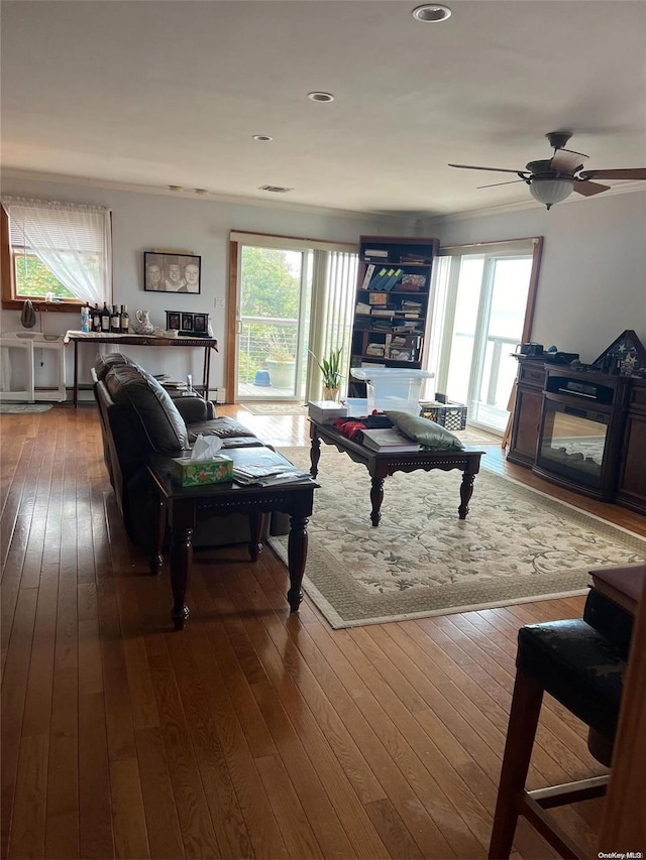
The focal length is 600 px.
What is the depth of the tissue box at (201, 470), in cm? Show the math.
Endpoints: (170, 472), (233, 470)
Real span ≈ 24.5 cm
Span in the image = sqrt((233 - 170)^2 + (472 - 470)^2) = 63 px
Depth = focal length * real span / span in the image = 600 * 24.5 / 63 = 233.3 cm
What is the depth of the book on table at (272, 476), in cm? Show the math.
Endpoints: (233, 477), (310, 476)
Real span ≈ 31.8 cm
Span in the image = sqrt((310 - 233)^2 + (477 - 476)^2) = 77 px
Depth = focal length * real span / span in the image = 600 * 31.8 / 77 = 247.8 cm
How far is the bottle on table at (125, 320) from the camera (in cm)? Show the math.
Endpoints: (124, 304), (124, 333)
Real span ≈ 31.2 cm
Span in the image = 333 - 304 = 29 px
Depth = focal length * real span / span in the image = 600 * 31.2 / 29 = 645.5 cm
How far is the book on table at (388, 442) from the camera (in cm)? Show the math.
Endpoints: (362, 445), (419, 445)
Real span ≈ 33.4 cm
Span in the image = 419 - 362 = 57 px
Depth = focal length * real span / span in the image = 600 * 33.4 / 57 = 351.6 cm
